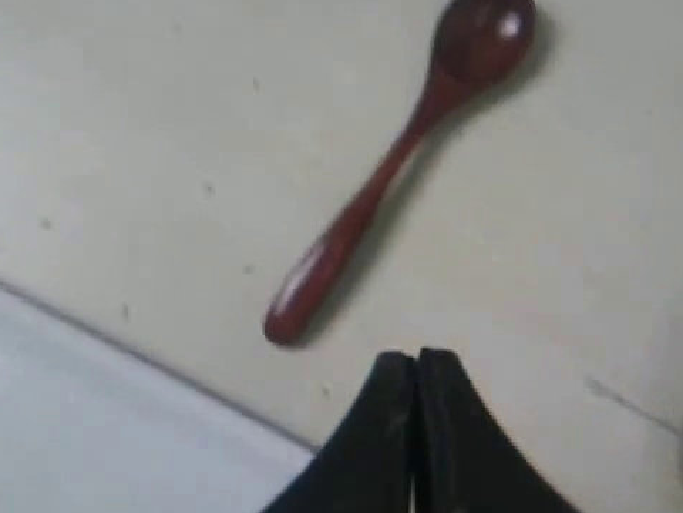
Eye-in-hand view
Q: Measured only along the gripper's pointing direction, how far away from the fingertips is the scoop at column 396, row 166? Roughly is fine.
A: 177 mm
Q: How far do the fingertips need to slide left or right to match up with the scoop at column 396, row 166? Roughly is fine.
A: Left by 8 mm
